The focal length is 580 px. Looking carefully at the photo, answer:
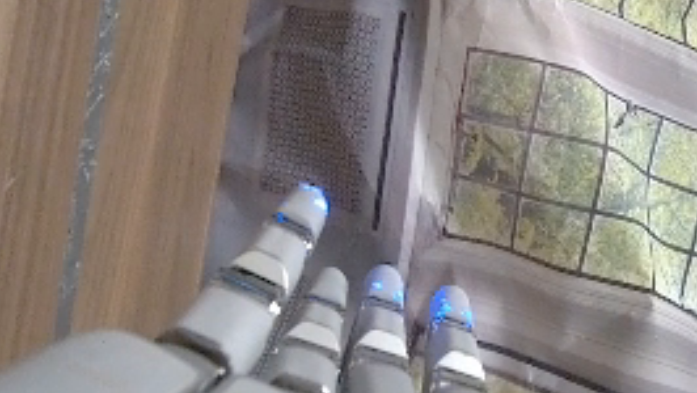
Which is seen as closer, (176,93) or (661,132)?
(176,93)

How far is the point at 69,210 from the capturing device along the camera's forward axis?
0.33 metres

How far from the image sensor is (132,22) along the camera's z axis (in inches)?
14.57

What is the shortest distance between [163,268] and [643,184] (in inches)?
16.75

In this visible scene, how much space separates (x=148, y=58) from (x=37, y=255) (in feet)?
0.47

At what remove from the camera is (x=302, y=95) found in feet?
1.90

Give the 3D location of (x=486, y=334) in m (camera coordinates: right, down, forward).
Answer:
(0.137, 0.125, 0.549)

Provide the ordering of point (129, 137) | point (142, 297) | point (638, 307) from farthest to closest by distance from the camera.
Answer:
point (638, 307), point (142, 297), point (129, 137)

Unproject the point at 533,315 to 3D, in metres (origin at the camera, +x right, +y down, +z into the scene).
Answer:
(0.180, 0.106, 0.533)

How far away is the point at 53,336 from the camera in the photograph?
33.2 centimetres

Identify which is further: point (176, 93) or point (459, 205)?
point (459, 205)

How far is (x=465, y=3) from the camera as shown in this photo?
1.746 ft

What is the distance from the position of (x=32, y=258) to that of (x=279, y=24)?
34.7cm

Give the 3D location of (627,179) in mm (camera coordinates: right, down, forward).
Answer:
(256, -15, 503)

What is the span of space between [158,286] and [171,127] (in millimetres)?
115

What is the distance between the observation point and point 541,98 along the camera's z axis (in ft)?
1.68

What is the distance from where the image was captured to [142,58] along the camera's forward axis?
390 mm

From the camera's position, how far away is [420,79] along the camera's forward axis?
553 millimetres

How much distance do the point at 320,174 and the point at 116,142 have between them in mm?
230

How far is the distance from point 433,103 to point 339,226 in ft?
0.46

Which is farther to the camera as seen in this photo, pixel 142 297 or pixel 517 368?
pixel 517 368

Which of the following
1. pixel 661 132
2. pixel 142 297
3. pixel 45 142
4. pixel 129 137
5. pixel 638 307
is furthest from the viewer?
pixel 661 132

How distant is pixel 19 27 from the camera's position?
27.4 cm
